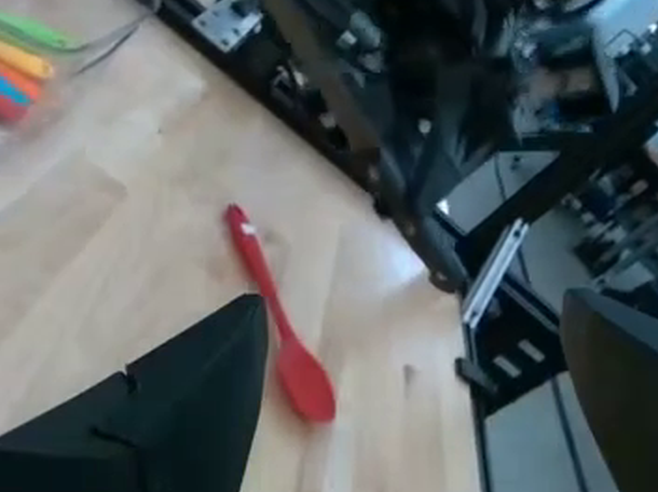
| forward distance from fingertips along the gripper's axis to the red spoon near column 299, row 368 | 27cm |
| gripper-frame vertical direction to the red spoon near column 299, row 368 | Down |
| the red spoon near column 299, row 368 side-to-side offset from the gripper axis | Left 5cm |
